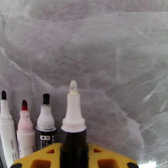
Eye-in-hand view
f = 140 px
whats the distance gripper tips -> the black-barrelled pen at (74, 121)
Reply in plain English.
The black-barrelled pen at (74, 121) lies roughly 3.2 cm from the fingertips.

